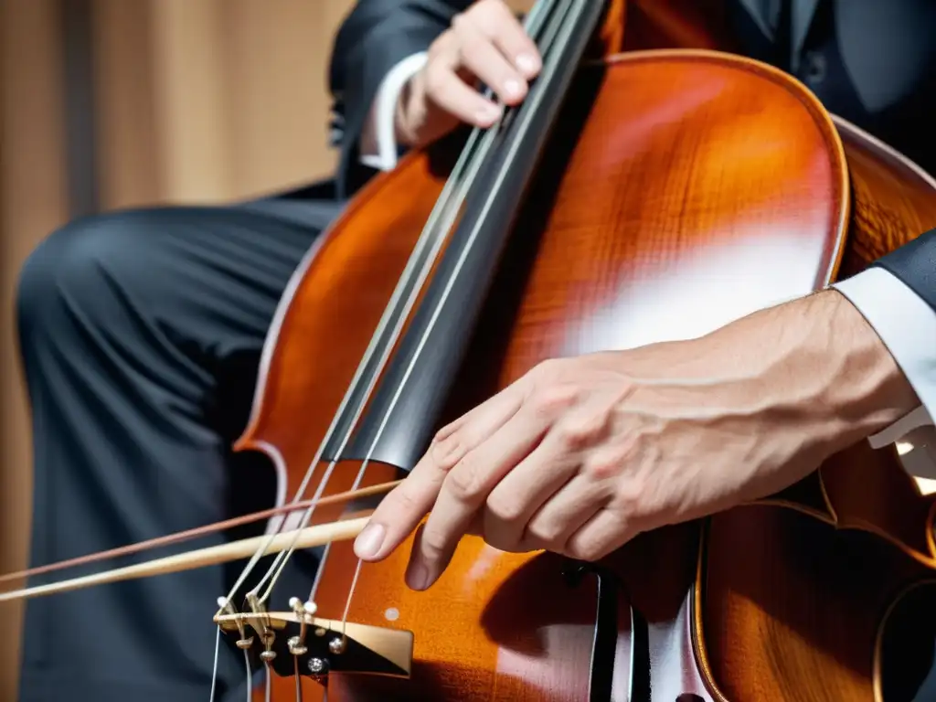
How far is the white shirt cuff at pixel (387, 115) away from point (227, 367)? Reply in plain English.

Somewhere around 22.0cm.

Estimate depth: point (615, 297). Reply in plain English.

53.9cm, roughly.

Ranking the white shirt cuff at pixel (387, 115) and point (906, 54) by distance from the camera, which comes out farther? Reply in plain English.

The white shirt cuff at pixel (387, 115) is deeper.

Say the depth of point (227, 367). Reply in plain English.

I'd say 72.6cm.

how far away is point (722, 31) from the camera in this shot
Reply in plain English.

Around 75.0cm.

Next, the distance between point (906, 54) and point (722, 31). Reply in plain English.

Roughly 10.4cm in a straight line.

